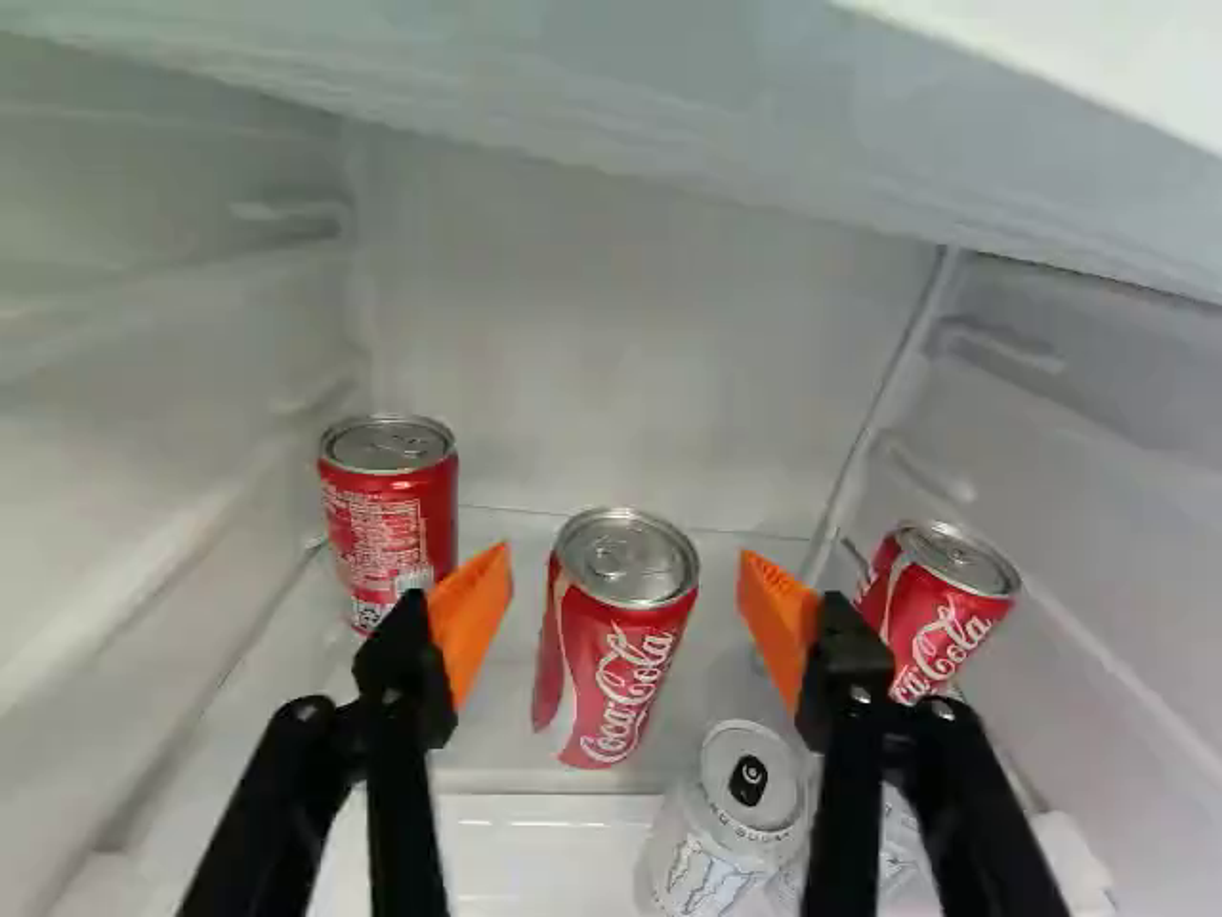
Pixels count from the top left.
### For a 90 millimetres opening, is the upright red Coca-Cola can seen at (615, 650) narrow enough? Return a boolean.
True

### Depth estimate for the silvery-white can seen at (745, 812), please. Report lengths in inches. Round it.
8

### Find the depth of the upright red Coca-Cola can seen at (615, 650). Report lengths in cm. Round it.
16

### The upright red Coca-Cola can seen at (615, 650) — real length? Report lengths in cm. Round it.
11

